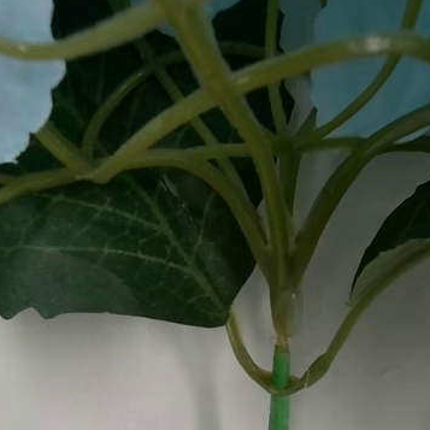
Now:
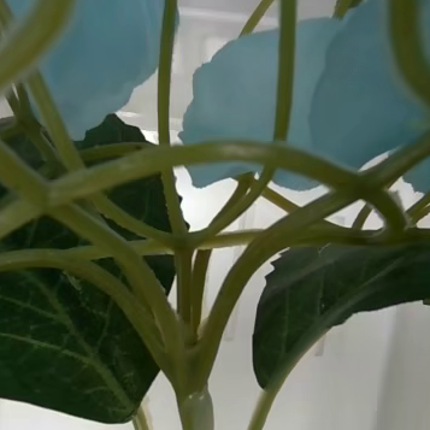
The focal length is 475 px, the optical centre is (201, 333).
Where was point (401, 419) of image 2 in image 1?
out of view
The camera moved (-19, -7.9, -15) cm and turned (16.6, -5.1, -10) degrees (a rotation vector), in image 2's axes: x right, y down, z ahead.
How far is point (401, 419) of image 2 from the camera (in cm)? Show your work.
In image 1: out of view, so can't triangulate
Depth ≈ 24.7 cm
